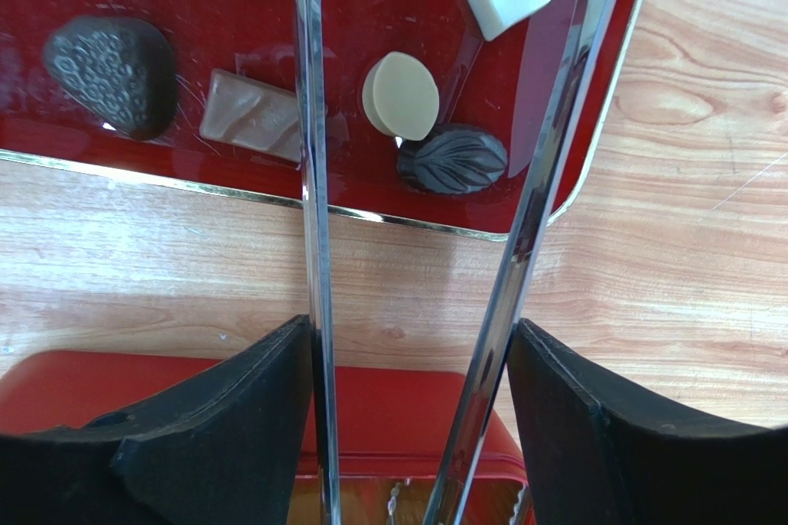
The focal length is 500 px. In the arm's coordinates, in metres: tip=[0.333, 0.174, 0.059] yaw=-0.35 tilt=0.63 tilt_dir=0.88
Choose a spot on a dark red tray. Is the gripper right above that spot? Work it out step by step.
Dark red tray: at (12, 113)
Going straight down, the gripper lands at: (386, 287)
Error right in the image ~ -0.109 m
Error up in the image ~ 0.065 m
Image right, in the arm's axes = (cos(yaw), sin(yaw)) = (cos(-0.35), sin(-0.35)) = (0.939, -0.343)
Image up, in the arm's axes = (-sin(yaw), cos(yaw)) = (0.343, 0.939)
Move = error right * image right + error up * image up = -0.109 * (0.939, -0.343) + 0.065 * (0.343, 0.939) = (-0.080, 0.098) m
Target = tip + move = (0.333, 0.174) + (-0.080, 0.098) = (0.253, 0.272) m
Distance to move = sqrt((-0.080)**2 + 0.098**2) = 0.127 m
Lined up (within 0.02 m)? 0.127 >= 0.02, so no
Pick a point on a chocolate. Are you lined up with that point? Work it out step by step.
Chocolate: at (108, 56)
Going straight down, the gripper lands at: (386, 287)
Error right in the image ~ -0.077 m
Error up in the image ~ 0.079 m
Image right, in the arm's axes = (cos(yaw), sin(yaw)) = (cos(-0.35), sin(-0.35)) = (0.939, -0.343)
Image up, in the arm's axes = (-sin(yaw), cos(yaw)) = (0.343, 0.939)
Move = error right * image right + error up * image up = -0.077 * (0.939, -0.343) + 0.079 * (0.343, 0.939) = (-0.045, 0.101) m
Target = tip + move = (0.333, 0.174) + (-0.045, 0.101) = (0.288, 0.275) m
Distance to move = sqrt((-0.045)**2 + 0.101**2) = 0.111 m
Lined up (within 0.02 m)? 0.111 >= 0.02, so no
